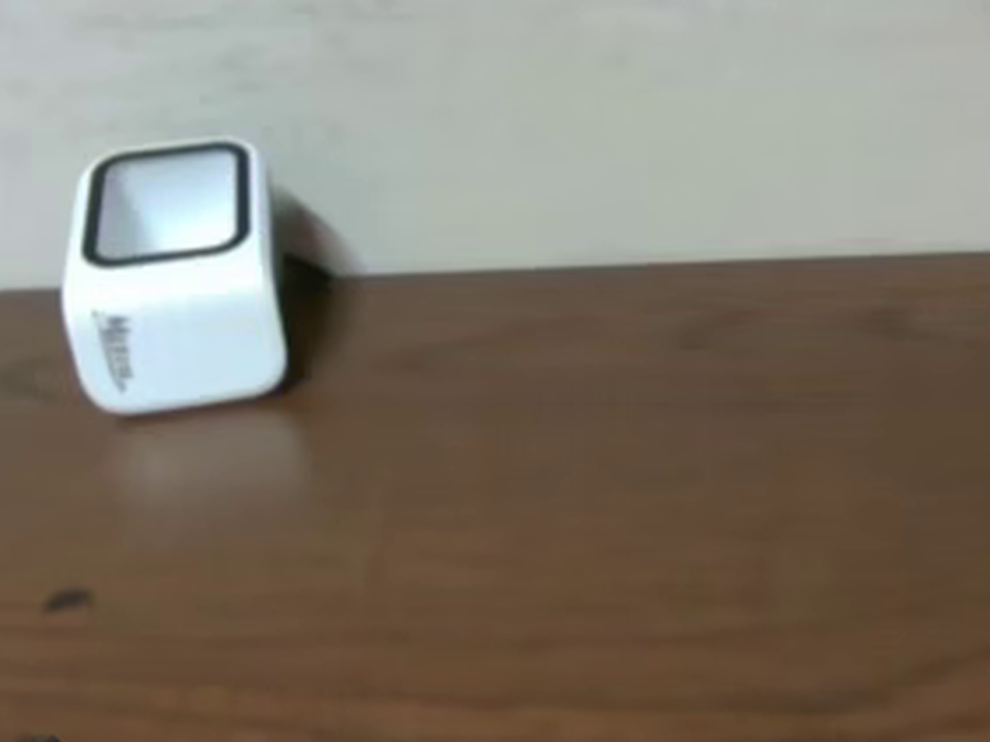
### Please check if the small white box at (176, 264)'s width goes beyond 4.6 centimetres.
Yes

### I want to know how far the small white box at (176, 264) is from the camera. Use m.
About 0.473 metres.

